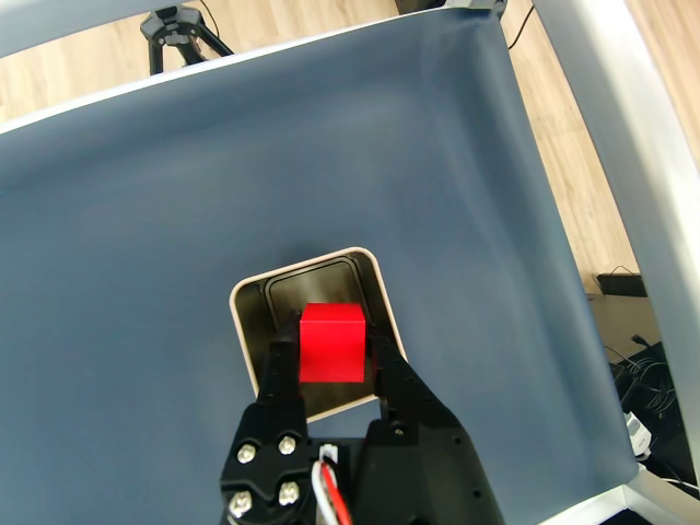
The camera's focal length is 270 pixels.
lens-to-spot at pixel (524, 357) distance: 229 mm.
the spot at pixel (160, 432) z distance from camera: 205 mm.
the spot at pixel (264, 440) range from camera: 78 mm.
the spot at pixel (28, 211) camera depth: 199 mm.
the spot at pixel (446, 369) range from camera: 223 mm.
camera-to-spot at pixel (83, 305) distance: 202 mm.
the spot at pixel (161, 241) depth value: 211 mm.
